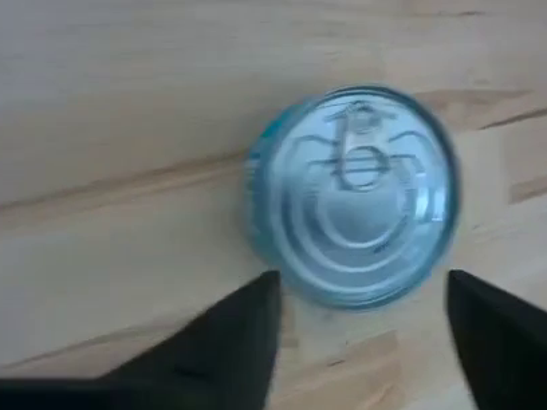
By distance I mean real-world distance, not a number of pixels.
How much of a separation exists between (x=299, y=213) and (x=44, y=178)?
3.47 inches

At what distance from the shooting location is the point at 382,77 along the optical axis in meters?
0.187

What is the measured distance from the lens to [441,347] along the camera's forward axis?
0.706 ft

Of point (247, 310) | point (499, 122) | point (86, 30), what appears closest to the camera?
point (247, 310)

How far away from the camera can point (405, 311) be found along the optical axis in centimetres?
20.6

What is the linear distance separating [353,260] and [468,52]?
0.118 metres

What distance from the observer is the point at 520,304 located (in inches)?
3.13

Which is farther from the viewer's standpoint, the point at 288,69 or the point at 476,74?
the point at 476,74

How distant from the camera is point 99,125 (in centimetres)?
16.1

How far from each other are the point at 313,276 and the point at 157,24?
0.106 meters

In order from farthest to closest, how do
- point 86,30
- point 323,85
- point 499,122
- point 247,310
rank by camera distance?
point 499,122, point 323,85, point 86,30, point 247,310

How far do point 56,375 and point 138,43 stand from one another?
0.124 meters

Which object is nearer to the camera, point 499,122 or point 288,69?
point 288,69

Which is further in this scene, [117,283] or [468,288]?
[117,283]

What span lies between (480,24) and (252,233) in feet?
0.479

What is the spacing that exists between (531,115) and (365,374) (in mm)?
158

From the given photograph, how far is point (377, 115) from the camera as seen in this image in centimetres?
16.3

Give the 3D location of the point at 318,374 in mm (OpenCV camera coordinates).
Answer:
(21, 78, 197)

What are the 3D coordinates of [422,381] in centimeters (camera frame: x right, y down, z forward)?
(7.7, 9.1, 21.4)

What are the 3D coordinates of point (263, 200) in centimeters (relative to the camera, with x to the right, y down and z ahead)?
(-0.3, -0.2, 15.8)

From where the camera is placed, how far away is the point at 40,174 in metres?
0.158

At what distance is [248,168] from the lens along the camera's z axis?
0.567ft

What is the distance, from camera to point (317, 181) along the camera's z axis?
16.1 cm
